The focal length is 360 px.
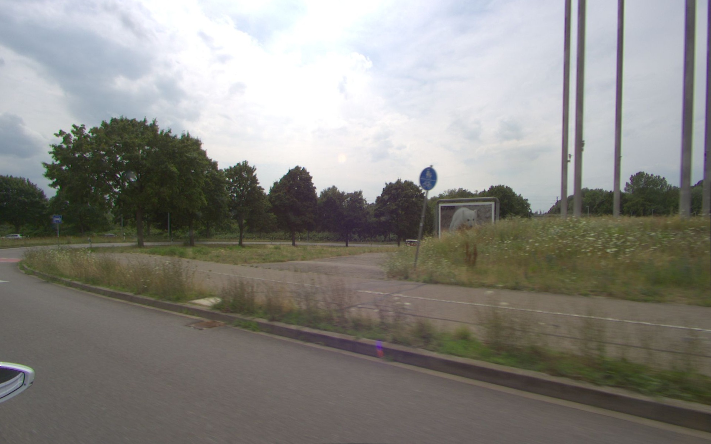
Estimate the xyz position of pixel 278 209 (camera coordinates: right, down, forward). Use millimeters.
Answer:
(-13246, -3177, 62273)

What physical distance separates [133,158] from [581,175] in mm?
35288

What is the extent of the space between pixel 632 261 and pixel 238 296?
956 centimetres

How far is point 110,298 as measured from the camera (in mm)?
8260

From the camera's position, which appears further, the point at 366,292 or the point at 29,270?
the point at 29,270

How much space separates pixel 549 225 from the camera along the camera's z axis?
44.4 feet

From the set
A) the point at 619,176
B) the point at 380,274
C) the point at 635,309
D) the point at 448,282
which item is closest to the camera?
the point at 635,309

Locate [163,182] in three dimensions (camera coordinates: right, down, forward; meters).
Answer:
(-20.29, -4.67, 38.32)

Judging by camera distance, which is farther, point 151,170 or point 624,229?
point 151,170

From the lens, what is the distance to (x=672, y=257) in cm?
928

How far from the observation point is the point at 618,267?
8542 millimetres

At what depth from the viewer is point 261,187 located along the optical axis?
58568 millimetres

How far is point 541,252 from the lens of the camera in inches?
445

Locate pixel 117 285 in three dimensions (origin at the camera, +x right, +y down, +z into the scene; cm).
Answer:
(-601, 138, 917)

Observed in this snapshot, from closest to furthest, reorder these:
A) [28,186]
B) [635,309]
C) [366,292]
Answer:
1. [635,309]
2. [366,292]
3. [28,186]

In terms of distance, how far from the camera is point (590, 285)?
7.24 metres

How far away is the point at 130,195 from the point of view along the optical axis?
3551 centimetres

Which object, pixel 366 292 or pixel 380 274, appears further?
pixel 380 274

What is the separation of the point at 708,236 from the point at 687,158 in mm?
3035

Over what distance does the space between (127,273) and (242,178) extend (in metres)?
48.3

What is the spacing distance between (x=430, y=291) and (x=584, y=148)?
11.6m

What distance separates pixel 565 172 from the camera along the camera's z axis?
18.2 m

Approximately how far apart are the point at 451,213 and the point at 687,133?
3442 centimetres
